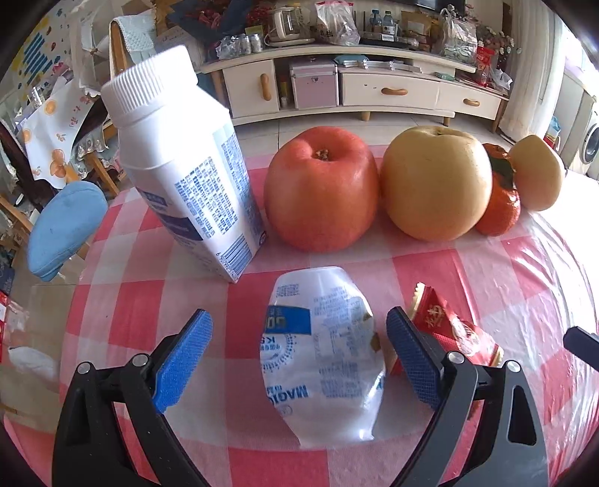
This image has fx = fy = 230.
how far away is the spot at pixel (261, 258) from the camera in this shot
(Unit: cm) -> ~16.0 cm
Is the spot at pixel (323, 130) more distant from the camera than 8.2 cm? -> yes
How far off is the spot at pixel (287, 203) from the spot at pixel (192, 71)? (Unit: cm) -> ~8.2 cm
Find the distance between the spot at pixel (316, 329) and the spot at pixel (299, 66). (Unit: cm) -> ~111.5 cm
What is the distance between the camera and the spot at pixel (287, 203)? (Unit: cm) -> ~12.1 cm
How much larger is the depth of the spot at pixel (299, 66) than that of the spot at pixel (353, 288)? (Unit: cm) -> ~69.7 cm
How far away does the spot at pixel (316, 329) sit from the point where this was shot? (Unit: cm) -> ~10.7 cm
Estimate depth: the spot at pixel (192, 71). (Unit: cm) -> ~6.5 cm
